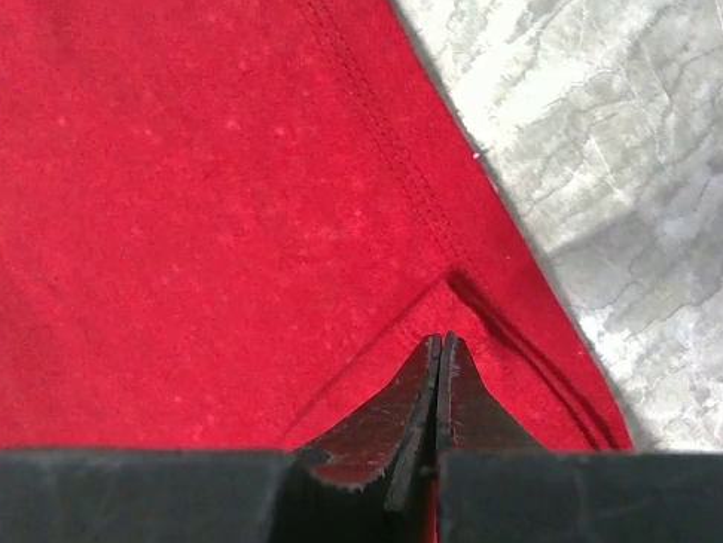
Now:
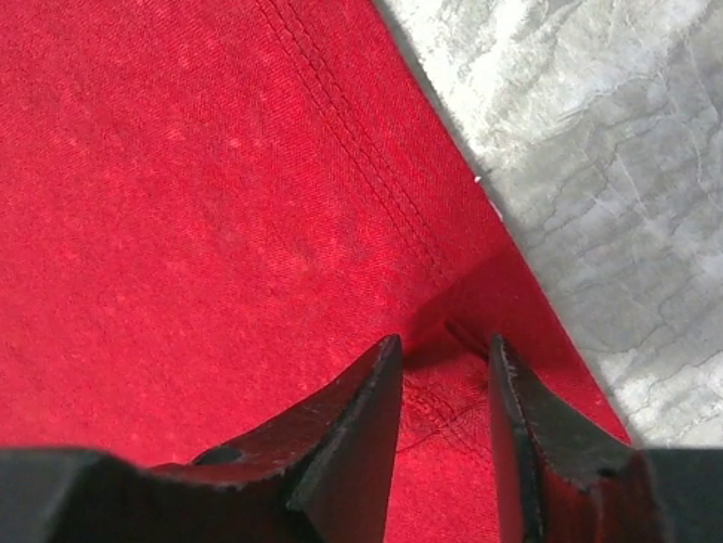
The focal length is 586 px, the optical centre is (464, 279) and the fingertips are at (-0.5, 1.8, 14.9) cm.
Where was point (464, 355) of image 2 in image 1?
[464, 310]
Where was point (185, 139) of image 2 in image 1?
[239, 128]
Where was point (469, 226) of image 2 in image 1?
[469, 197]
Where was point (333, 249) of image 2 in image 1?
[357, 219]
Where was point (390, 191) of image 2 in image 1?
[405, 168]
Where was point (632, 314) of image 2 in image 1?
[607, 273]
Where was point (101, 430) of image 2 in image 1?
[148, 393]
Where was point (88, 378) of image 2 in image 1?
[141, 344]
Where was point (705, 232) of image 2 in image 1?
[665, 199]
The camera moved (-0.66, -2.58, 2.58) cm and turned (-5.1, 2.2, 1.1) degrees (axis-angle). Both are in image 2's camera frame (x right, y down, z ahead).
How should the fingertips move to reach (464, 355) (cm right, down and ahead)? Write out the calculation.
Match in image 1: (464, 310)
Lens distortion: small
Corrected for the turn = (464, 310) rotated by (5.1, -2.2, -1.1) degrees = (442, 258)
Disparity in y = 258 - 355 = -97 px
Pixels from centre = 258 - 279 = -21 px
Depth = (focal length · move down - pixels from centre · move ahead) / disparity = (586 · (-2.58) - (-21) · 2.58) / (-97) = (-1511.88 - (-54.18)) / (-97) = -1457.7 / (-97) = 15.0 cm
Right of the camera = (x - centre x) · depth / focal length = (464 - 464) · 15.0 / 586 = 0.0 cm
Down from the camera = (y - centre y) · depth / focal length = (355 - 279) · 15.0 / 586 = 1.9 cm
Offset = (right, down, depth) - fingertips = (0.0, 1.9, 15.0) - (-0.5, 1.8, 14.9) = (0.5, 0.1, 0.1) cm
Between the fingers? yes
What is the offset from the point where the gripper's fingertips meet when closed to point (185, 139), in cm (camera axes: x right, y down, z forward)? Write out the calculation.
Match in image 1: (239, 128)
Lens distortion: small
Corrected for the turn = (239, 128) rotated by (5.1, -2.2, -1.1) degrees = (203, 73)
Disparity in y = 73 - 139 = -66 px
Pixels from centre = 73 - 279 = -206 px
Depth = (focal length · move down - pixels from centre · move ahead) / disparity = (586 · (-2.58) - (-206) · 2.58) / (-66) = (-1511.88 - (-531.48)) / (-66) = -980.4 / (-66) = 14.9 cm
Right of the camera = (x - centre x) · depth / focal length = (185 - 464) · 14.9 / 586 = -7.1 cm
Down from the camera = (y - centre y) · depth / focal length = (139 - 279) · 14.9 / 586 = -3.6 cm
Offset = (right, down, depth) - fingertips = (-7.1, -3.6, 14.9) - (-0.5, 1.8, 14.9) = (-6.6, -5.4, 0.0) cm
Between the fingers? no
